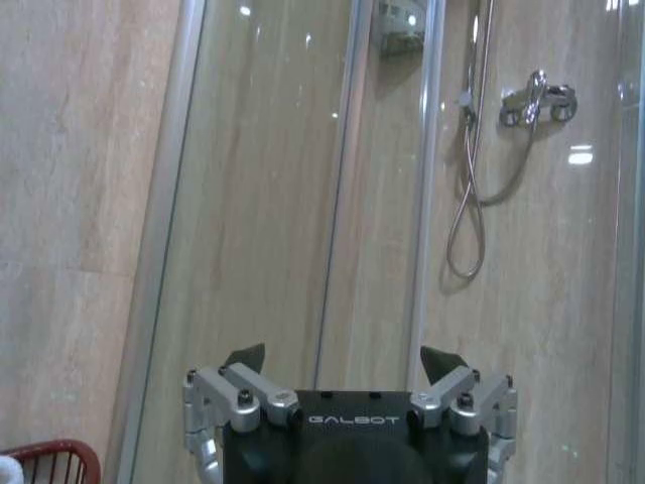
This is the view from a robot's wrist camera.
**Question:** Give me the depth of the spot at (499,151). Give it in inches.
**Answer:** 45 in or so.

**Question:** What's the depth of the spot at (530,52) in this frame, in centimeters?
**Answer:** I'd say 113 cm.

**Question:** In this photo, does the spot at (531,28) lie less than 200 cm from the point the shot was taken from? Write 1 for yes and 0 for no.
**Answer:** 1

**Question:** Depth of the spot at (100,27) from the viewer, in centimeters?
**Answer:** 55 cm or so.

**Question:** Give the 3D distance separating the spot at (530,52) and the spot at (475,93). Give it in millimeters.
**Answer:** Somewhere around 194 mm.

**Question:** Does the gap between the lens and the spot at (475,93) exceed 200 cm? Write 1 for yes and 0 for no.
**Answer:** 0

